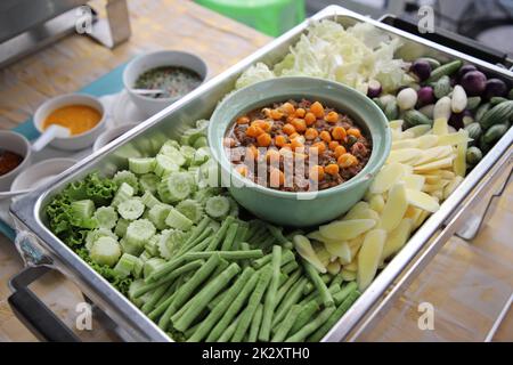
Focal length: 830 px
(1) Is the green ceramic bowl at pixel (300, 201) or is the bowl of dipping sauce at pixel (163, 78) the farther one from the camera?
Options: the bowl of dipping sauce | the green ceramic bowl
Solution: the bowl of dipping sauce
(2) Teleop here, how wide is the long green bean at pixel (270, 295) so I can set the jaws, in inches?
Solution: 0.4 inches.
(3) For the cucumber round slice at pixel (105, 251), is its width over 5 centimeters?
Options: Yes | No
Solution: No
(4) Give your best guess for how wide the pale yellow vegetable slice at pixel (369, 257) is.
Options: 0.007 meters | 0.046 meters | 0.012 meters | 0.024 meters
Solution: 0.024 meters
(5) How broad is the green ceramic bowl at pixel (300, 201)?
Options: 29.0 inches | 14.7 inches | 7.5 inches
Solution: 7.5 inches
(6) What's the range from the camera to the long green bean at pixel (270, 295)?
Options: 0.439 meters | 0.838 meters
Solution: 0.838 meters
